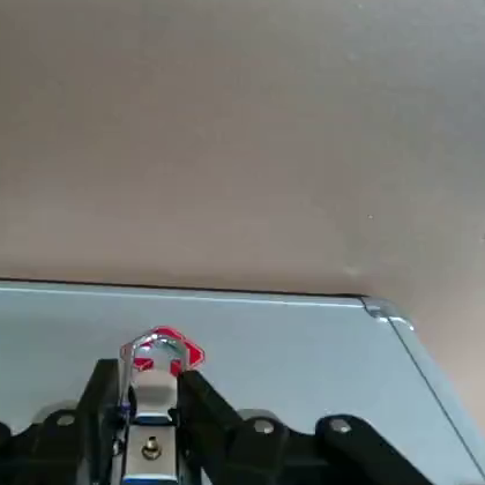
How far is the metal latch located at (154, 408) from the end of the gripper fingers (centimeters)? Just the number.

0.8

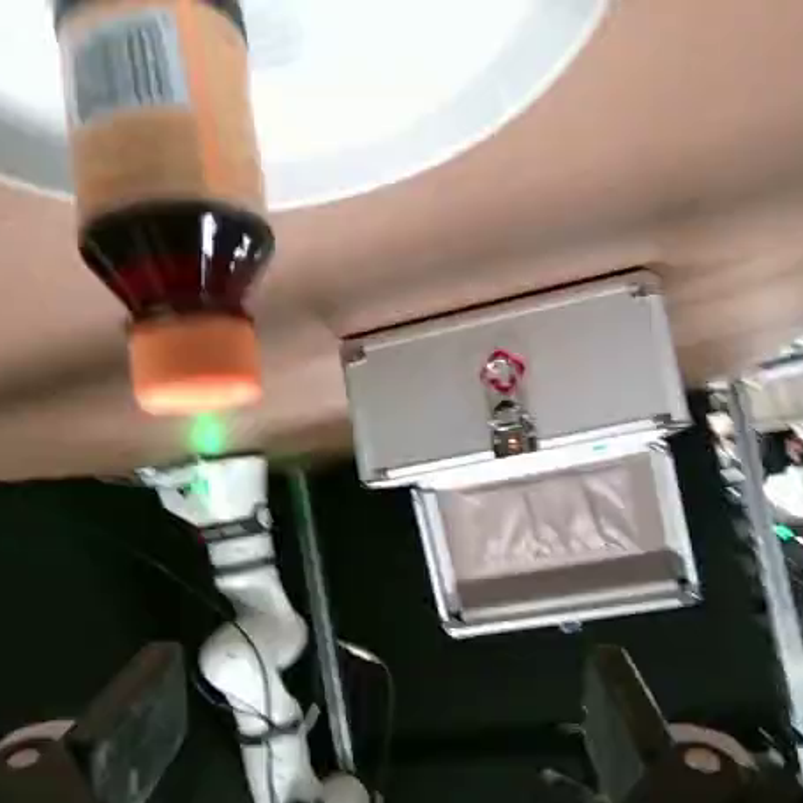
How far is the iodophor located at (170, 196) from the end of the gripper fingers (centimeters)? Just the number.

11.3

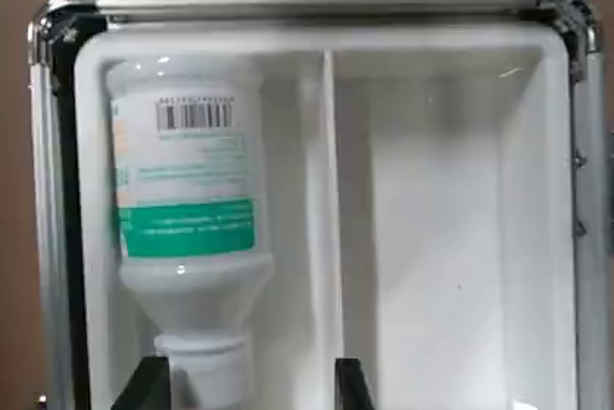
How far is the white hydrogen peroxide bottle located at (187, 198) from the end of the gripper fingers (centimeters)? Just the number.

5.4

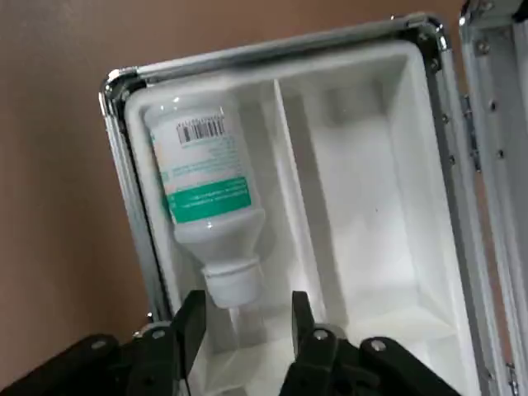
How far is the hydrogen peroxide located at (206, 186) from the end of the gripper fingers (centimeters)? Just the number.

6.2

